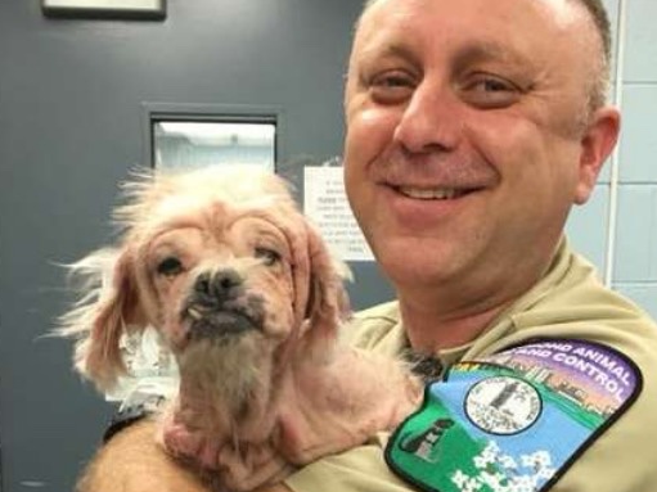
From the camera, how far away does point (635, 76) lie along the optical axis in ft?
6.57

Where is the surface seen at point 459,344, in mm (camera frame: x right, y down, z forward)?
(176, 133, 1086)

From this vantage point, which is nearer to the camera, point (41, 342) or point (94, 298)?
point (94, 298)

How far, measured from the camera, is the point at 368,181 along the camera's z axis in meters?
1.06

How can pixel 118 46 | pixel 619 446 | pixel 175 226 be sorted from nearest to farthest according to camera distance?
pixel 619 446 → pixel 175 226 → pixel 118 46

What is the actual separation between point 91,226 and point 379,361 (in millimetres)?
1136

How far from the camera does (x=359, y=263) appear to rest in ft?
6.63

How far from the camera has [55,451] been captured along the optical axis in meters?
2.01

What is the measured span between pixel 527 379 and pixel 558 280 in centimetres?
28

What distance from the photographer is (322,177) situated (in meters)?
1.97

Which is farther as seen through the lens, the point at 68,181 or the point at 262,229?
the point at 68,181

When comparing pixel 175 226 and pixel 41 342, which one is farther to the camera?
pixel 41 342

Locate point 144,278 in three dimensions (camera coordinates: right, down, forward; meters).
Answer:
(-0.20, 0.04, 0.89)

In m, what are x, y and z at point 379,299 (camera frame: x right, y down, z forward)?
(0.13, 0.14, 2.05)

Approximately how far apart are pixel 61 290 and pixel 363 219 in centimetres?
112

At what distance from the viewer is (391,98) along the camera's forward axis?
1.03 metres

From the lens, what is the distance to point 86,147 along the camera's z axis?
1.97 m

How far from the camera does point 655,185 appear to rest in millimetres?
2014

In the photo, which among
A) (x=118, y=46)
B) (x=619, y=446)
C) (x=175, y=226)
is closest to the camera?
(x=619, y=446)

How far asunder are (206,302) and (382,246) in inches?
12.2

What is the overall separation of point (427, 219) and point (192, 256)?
1.00 feet

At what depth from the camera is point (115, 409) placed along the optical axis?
6.65 ft

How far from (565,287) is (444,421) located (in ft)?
1.04
